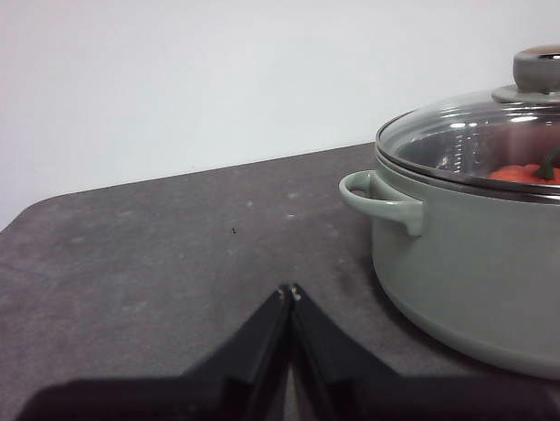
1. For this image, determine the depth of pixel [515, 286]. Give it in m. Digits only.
0.233
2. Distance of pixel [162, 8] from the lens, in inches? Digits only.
27.5
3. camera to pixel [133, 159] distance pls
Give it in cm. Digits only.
77.4
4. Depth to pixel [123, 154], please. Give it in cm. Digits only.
76.7
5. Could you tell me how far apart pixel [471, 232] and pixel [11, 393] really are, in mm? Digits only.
354
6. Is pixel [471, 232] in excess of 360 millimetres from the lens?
No
